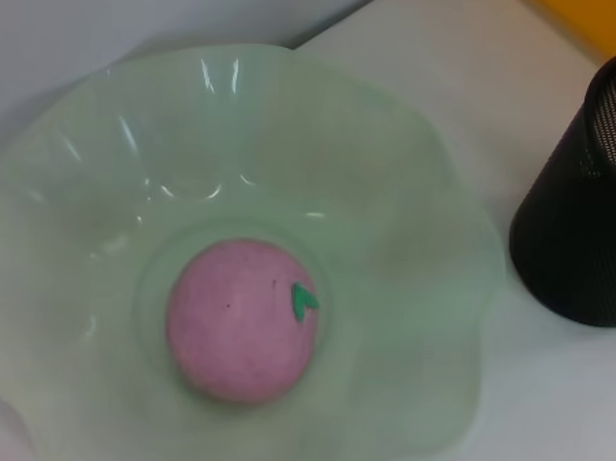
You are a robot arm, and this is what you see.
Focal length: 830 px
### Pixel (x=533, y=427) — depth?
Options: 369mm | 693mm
369mm

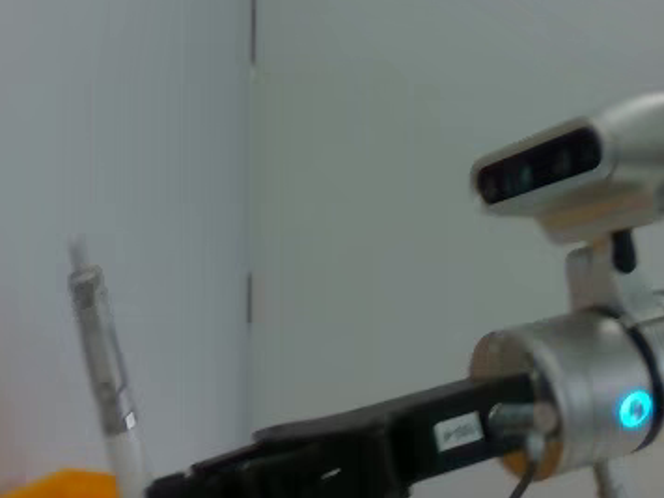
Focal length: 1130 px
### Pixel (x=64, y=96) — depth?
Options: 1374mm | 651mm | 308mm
651mm

